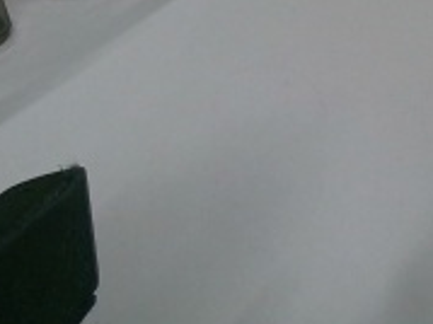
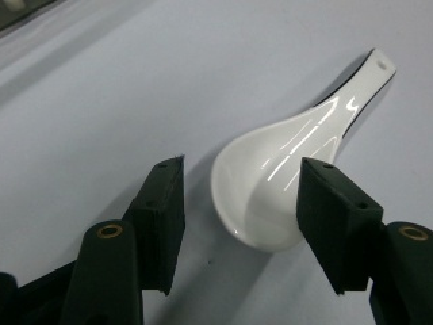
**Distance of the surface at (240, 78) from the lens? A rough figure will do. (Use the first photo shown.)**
~20 centimeters

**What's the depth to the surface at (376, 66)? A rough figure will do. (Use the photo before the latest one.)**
~20 centimeters

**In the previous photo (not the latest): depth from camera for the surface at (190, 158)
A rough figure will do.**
~18 centimeters

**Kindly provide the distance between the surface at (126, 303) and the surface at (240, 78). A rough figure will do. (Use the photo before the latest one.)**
~9 centimeters

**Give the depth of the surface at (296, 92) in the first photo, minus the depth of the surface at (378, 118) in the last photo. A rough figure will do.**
5 centimeters

